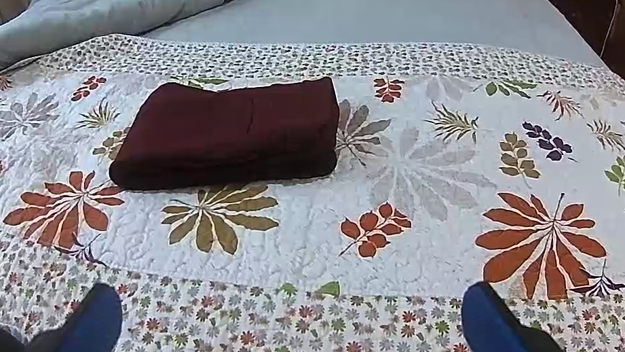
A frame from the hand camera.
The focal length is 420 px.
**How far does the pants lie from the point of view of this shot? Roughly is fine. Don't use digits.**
six hundred eleven millimetres

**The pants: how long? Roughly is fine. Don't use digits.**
three hundred twenty-six millimetres

